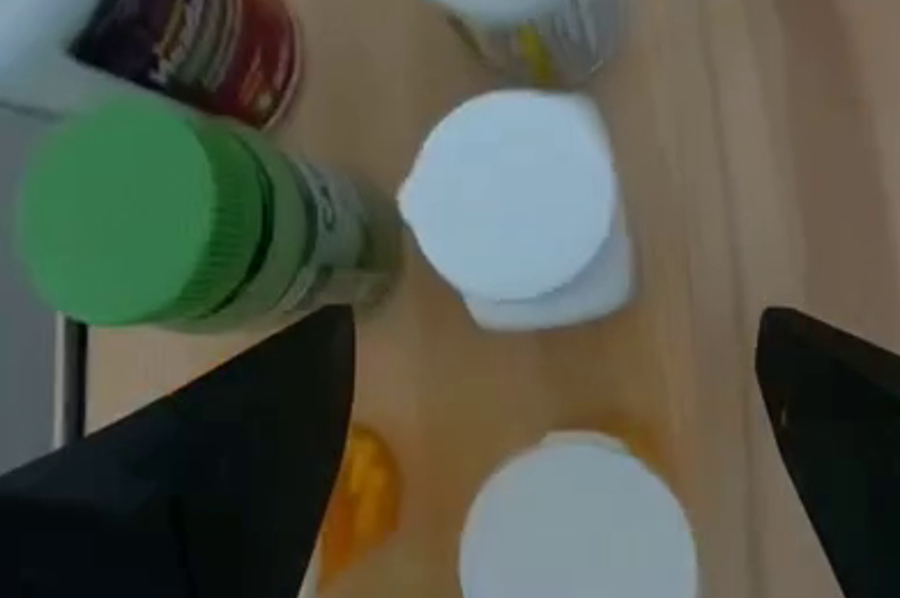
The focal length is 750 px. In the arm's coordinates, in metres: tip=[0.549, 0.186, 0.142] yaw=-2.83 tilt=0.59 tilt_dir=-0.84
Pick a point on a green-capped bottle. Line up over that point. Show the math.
Green-capped bottle: pixel (141, 219)
Where the gripper would land: (638, 352)
Gap right in the picture: about -0.075 m
Gap up in the picture: about 0.022 m
Picture right, in the arm's axes = (cos(yaw), sin(yaw)) = (cos(-2.83), sin(-2.83)) = (-0.952, -0.307)
Picture up, in the arm's axes = (-sin(yaw), cos(yaw)) = (0.307, -0.952)
Move = gap right * picture right + gap up * picture up = -0.075 * (-0.952, -0.307) + 0.022 * (0.307, -0.952) = (0.078, 0.002) m
New position = tip + move = (0.549, 0.186) + (0.078, 0.002) = (0.627, 0.188) m
Length of the move = sqrt(0.078^2 + 0.002^2) = 0.078 m
Lined up before moving (within 0.02 m)? 0.078 >= 0.02, so no
